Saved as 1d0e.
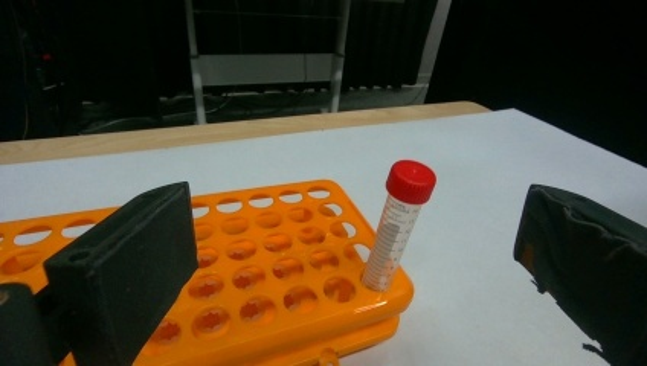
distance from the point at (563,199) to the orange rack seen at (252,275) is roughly 15.5 centimeters
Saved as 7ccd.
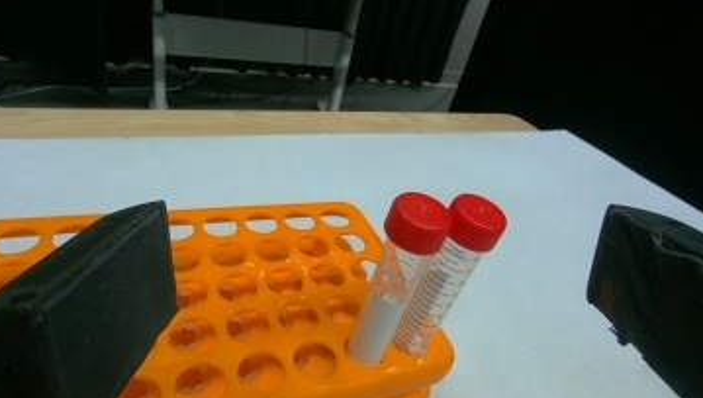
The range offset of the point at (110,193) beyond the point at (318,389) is 13.5 centimeters.
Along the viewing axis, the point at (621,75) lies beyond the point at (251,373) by 88.7 centimeters.
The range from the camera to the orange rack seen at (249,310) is 18.7 centimeters.
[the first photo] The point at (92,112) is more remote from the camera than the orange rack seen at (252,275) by 158.7 centimeters.
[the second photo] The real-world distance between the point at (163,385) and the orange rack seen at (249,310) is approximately 4.7 centimeters.
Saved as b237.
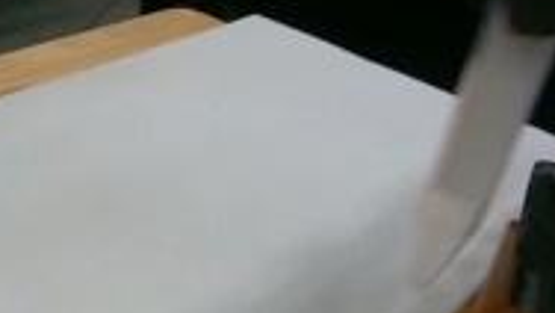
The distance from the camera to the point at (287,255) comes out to 33.7 centimeters.
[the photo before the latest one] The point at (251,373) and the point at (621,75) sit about 119.0 centimeters from each other.
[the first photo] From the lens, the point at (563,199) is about 7.4 centimeters away.
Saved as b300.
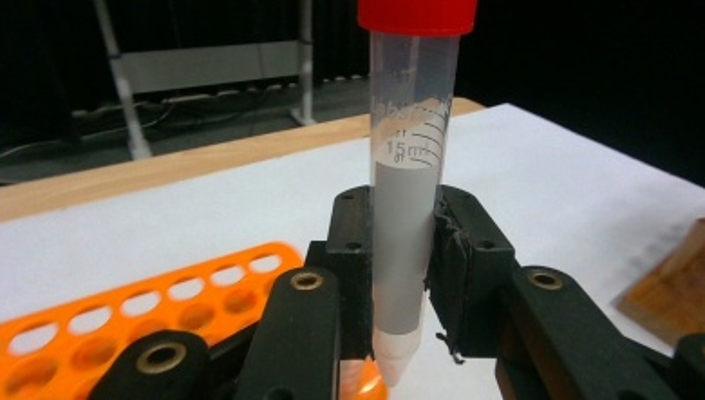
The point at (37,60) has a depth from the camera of 128.2 centimeters.
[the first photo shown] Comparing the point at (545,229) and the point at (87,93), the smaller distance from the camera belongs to the point at (545,229).
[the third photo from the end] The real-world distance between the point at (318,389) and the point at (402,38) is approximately 247.1 centimeters.
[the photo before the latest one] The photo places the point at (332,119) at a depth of 46.7 centimeters.
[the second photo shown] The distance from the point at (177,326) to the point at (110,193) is 17.1 centimeters.
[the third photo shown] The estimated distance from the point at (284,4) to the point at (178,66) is 78.3 centimeters.
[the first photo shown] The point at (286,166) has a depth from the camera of 37.3 centimeters.
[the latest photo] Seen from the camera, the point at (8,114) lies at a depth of 146.7 centimeters.
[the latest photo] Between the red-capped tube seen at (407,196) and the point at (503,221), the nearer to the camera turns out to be the red-capped tube seen at (407,196).
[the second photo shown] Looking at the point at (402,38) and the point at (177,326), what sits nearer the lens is the point at (177,326).
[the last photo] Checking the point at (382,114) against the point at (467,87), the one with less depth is the point at (382,114).
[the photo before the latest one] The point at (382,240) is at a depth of 36.0 centimeters.
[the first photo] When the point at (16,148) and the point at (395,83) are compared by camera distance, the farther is the point at (395,83).
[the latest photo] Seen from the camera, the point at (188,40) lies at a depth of 178.1 centimeters.
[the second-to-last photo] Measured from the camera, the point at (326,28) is 119.5 centimeters away.
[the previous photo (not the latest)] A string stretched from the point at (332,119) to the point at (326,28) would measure 75.8 centimeters.
